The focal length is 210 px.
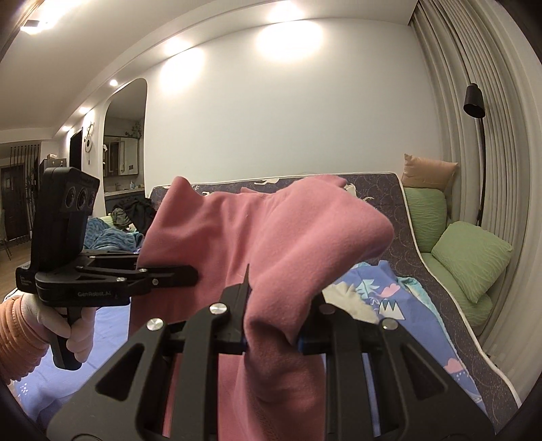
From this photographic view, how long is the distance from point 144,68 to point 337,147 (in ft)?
7.881

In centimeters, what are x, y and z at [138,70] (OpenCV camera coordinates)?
(-162.9, -177.0, 169.3)

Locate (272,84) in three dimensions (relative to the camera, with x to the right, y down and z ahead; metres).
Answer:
(0.005, -1.017, 1.408)

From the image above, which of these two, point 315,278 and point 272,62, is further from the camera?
point 272,62

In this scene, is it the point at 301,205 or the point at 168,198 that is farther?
the point at 168,198

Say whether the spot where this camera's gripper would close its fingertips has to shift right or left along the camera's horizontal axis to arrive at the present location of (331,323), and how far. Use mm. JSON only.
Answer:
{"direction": "right", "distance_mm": 23}

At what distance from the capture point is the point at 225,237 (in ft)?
0.633

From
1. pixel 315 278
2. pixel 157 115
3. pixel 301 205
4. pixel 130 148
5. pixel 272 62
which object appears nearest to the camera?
pixel 315 278

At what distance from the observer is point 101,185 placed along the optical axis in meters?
2.429

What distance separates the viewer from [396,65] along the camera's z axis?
43.42 inches

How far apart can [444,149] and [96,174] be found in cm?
419.6

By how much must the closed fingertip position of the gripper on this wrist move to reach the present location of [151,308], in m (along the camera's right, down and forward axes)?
(-0.105, 0.044, 0.015)

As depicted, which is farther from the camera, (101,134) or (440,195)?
(101,134)

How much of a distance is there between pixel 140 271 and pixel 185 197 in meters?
0.085

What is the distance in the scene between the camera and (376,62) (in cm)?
114.8

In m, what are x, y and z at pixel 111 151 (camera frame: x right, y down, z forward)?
(-3.043, -1.211, 2.961)

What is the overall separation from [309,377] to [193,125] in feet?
6.251

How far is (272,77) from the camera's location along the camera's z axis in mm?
1400

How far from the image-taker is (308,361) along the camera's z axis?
7.8 centimetres

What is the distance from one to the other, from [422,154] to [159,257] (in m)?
1.642

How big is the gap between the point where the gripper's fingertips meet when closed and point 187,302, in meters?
0.087

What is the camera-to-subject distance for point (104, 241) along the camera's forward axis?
0.923 m

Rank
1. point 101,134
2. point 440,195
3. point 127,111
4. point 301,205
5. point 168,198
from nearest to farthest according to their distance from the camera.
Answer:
point 301,205, point 168,198, point 440,195, point 101,134, point 127,111

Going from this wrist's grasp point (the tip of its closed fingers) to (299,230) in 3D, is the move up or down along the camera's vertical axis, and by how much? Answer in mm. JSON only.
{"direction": "up", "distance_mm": 29}

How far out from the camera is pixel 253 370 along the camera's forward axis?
79 mm

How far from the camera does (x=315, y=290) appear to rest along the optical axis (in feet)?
0.250

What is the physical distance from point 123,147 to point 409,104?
452.8 centimetres
